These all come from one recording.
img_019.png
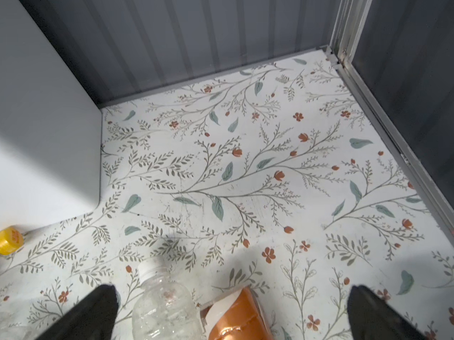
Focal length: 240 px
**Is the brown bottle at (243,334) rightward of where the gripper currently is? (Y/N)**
Y

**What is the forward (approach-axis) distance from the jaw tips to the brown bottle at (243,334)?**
0.063 meters

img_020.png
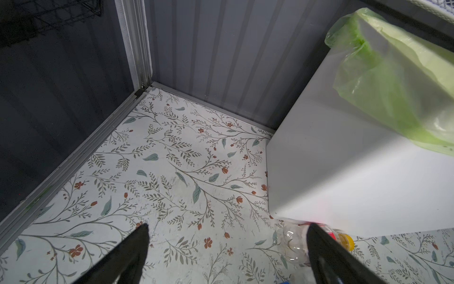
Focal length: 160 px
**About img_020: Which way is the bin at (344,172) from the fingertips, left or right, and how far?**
0.145 meters right

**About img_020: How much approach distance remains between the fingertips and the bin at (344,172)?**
0.095 meters

